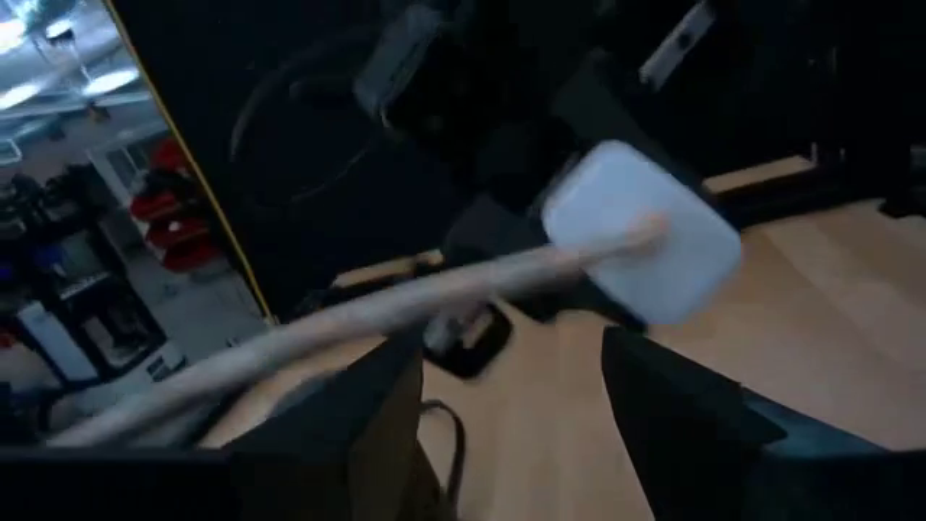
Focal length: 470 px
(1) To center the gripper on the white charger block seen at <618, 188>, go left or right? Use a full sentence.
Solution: The lateral correction needed for the white charger block seen at <618, 188> is to the right.
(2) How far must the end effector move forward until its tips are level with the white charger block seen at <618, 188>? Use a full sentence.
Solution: Measured along the approach axis, the fingertips are short of the white charger block seen at <618, 188> by 1.0 centimetres.
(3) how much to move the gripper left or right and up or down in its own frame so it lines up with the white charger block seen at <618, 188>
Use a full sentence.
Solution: The sideways and vertical offset from the gripper's axis to the white charger block seen at <618, 188> is 2.4 centimetres right and 3.5 centimetres up.
